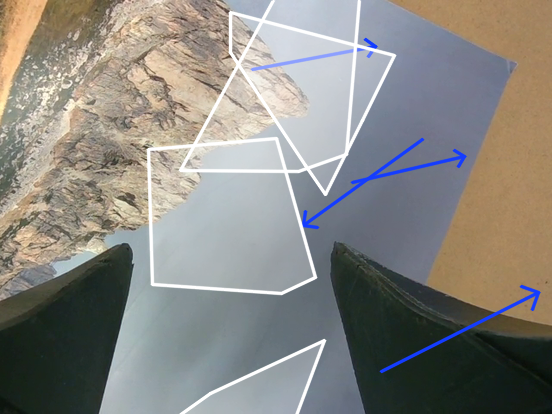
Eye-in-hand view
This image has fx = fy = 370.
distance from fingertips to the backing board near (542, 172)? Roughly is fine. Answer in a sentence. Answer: The backing board near (542, 172) lies roughly 181 millimetres from the fingertips.
